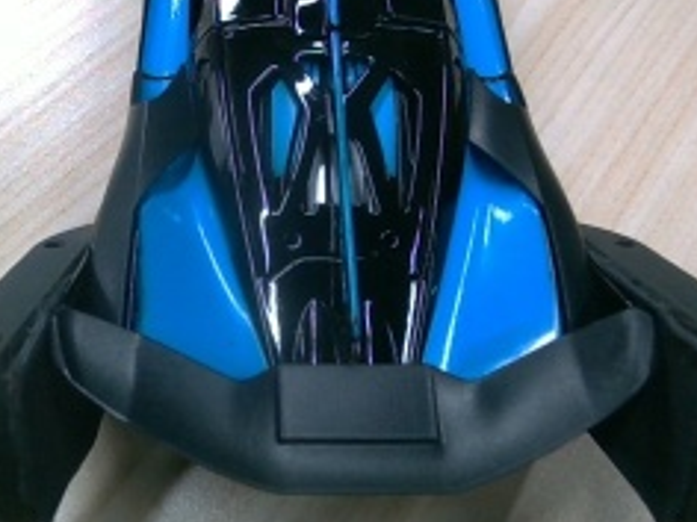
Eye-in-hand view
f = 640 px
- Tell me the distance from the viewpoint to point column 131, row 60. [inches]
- approx. 5.1 inches
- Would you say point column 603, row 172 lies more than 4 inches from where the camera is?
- yes
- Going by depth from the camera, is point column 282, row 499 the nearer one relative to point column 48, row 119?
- yes
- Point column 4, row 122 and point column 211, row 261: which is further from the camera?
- point column 4, row 122
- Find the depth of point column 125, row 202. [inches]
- approx. 2.9 inches
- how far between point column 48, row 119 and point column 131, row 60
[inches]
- approx. 0.9 inches
